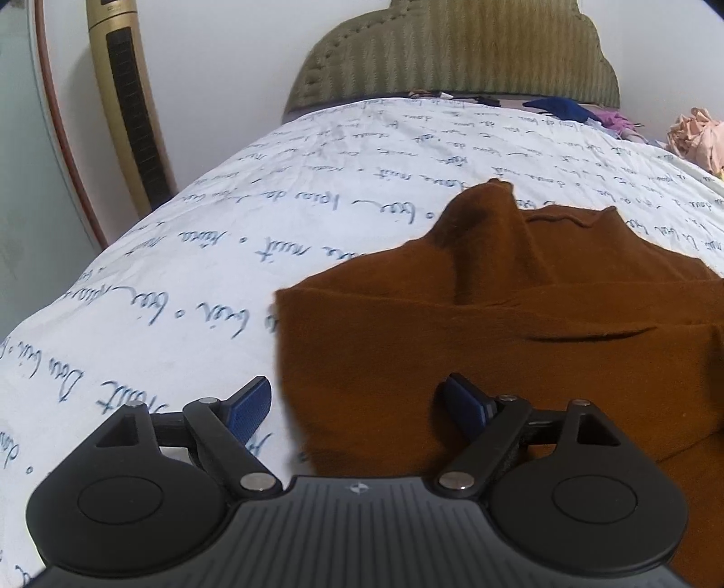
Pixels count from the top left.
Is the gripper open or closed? Open
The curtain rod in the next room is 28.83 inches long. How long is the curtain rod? The curtain rod is 28.83 inches long.
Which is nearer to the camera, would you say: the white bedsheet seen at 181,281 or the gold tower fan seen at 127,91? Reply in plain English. The white bedsheet is closest.
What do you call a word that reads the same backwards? A word that reads the same backwards is called a palindrome.
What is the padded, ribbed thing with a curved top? A headboard
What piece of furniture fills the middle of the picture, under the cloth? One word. Bed
